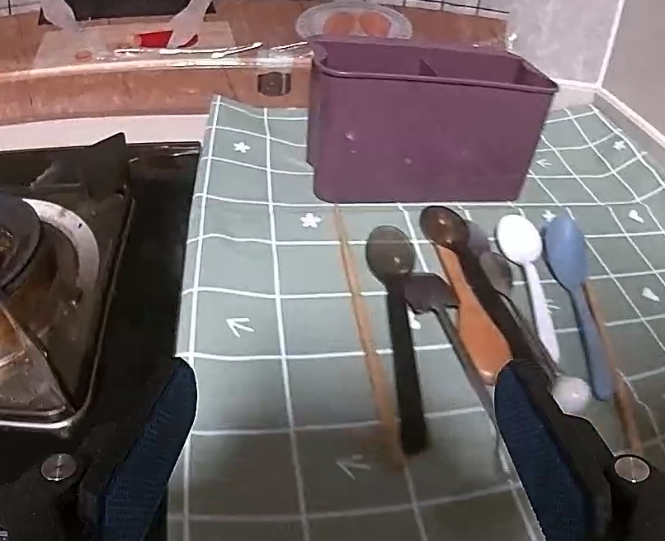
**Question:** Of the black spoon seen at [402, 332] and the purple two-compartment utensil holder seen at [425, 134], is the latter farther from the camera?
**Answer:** yes

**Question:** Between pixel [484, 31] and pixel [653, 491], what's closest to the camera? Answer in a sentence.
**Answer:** Of pixel [484, 31] and pixel [653, 491], the one in front from the camera's view is pixel [653, 491].

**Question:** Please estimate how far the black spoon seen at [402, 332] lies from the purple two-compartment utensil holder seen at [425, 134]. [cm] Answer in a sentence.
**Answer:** distance from the black spoon seen at [402, 332] to the purple two-compartment utensil holder seen at [425, 134] is roughly 15.1 centimetres

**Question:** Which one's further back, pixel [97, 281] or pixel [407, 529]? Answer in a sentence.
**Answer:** Looking at pixel [97, 281] and pixel [407, 529], the one further back is pixel [97, 281].

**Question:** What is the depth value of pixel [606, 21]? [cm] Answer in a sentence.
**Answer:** The scene depth at pixel [606, 21] is 48.3 centimetres.

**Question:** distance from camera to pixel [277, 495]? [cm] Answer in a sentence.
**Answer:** The estimated depth of pixel [277, 495] from the camera is 20.9 centimetres.

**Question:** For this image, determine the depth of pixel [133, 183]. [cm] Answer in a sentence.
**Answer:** The depth of pixel [133, 183] is 37.6 centimetres.

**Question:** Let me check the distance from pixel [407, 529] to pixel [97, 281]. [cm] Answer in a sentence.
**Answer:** Going straight from pixel [407, 529] to pixel [97, 281] covers 21.9 centimetres.

